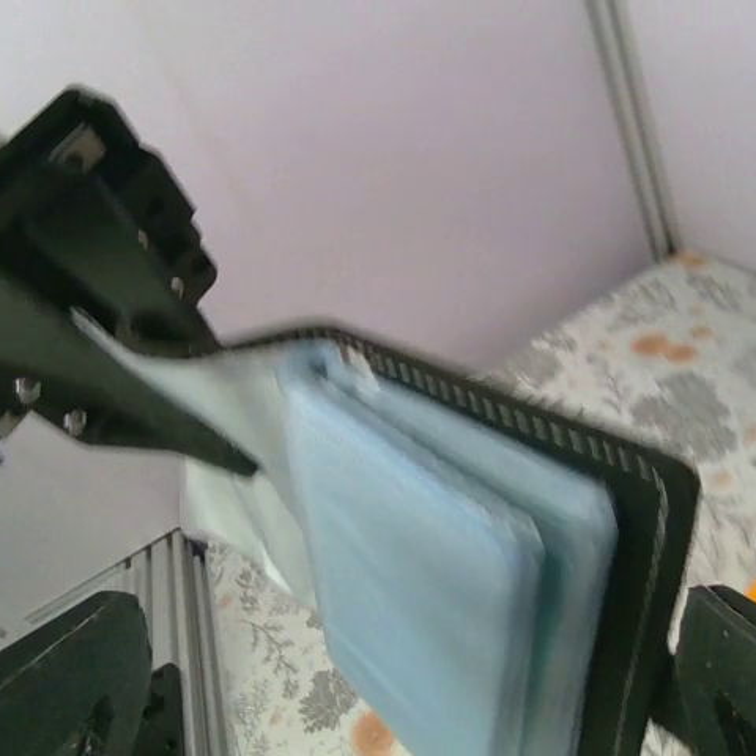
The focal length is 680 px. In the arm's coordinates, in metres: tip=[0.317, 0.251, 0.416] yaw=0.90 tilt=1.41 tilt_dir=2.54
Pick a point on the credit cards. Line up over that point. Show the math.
Credit cards: pixel (444, 583)
Spot straight below the gripper: below the picture
Offset right in the picture ≈ 0.001 m
Offset up in the picture ≈ 0.013 m
Picture right, in the arm's axes = (cos(yaw), sin(yaw)) = (cos(0.90), sin(0.90)) = (0.622, 0.783)
Picture up, in the arm's axes = (-sin(yaw), cos(yaw)) = (-0.783, 0.622)
Move = offset right × picture right + offset up × picture up = 0.001 × (0.622, 0.783) + 0.013 × (-0.783, 0.622) = (-0.010, 0.009) m
Target = tip + move = (0.317, 0.251) + (-0.010, 0.009) = (0.307, 0.260) m
Distance to move = √((-0.010)² + 0.009²) = 0.013 m
Lined up to begin with (within 0.02 m)? 0.013 < 0.02, so yes
